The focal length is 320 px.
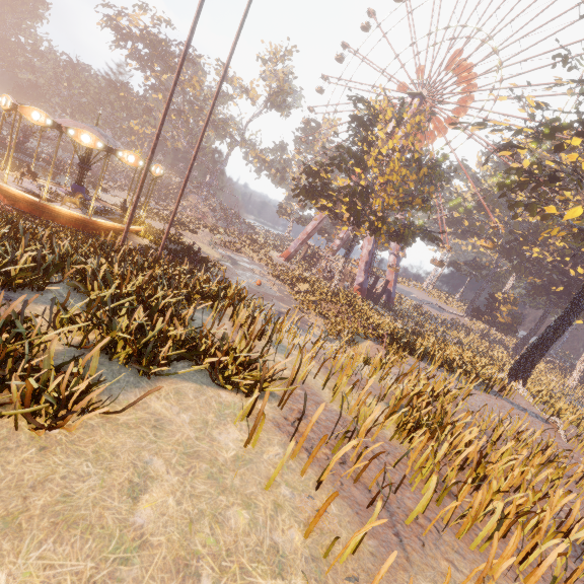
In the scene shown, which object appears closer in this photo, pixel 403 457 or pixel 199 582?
pixel 199 582

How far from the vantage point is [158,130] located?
11.3m

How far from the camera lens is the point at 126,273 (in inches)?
353

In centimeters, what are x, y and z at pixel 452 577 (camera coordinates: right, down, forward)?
(253, 450, 509)

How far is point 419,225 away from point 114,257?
24.6 m

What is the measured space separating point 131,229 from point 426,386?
1678cm

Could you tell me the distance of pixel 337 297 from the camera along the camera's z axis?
29832 millimetres

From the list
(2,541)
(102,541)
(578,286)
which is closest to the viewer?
(2,541)

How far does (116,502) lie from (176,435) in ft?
4.76

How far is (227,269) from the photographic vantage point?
92.6 feet

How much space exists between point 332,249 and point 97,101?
73.0 metres

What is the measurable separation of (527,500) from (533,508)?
1096mm

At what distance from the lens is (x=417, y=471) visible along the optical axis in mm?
6997

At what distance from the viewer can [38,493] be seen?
3.48m

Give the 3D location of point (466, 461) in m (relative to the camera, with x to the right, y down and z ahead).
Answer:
(4.61, 4.49, 8.61)

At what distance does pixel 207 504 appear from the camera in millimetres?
4280

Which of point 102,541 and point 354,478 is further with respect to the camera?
point 354,478

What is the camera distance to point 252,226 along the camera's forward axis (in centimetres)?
7174

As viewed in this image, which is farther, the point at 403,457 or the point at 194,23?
the point at 194,23

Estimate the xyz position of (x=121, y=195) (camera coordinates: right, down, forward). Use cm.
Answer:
(-2074, -1172, 3899)

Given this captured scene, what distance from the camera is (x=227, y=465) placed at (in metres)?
5.07

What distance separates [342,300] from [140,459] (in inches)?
1019

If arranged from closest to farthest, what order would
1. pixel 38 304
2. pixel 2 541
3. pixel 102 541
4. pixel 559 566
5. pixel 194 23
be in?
pixel 2 541 < pixel 102 541 < pixel 559 566 < pixel 38 304 < pixel 194 23
